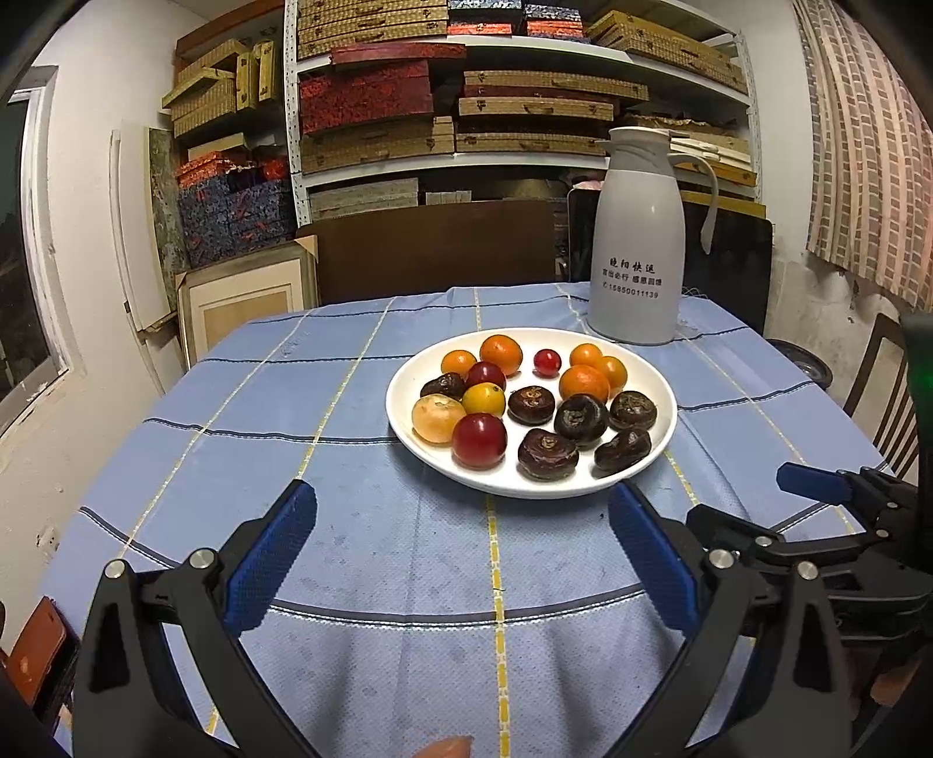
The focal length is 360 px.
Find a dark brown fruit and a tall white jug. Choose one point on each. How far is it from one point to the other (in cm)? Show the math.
Dark brown fruit: at (549, 456), depth: about 23.7 cm
Tall white jug: at (639, 238), depth: about 38.2 cm
Difference across the image: about 28.3 cm
Depth difference = 38.2 - 23.7 = 14.5 cm
Distance = sqrt(difference across the image^2 + depth difference^2) = sqrt(28.3^2 + 14.5^2) = 31.8 cm
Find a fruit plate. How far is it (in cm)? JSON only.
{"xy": [500, 485], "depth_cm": 20.8}
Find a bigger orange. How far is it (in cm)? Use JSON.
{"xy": [581, 380], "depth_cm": 29.2}
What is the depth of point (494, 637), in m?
0.158
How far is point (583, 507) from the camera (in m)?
0.231
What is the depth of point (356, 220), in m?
1.086
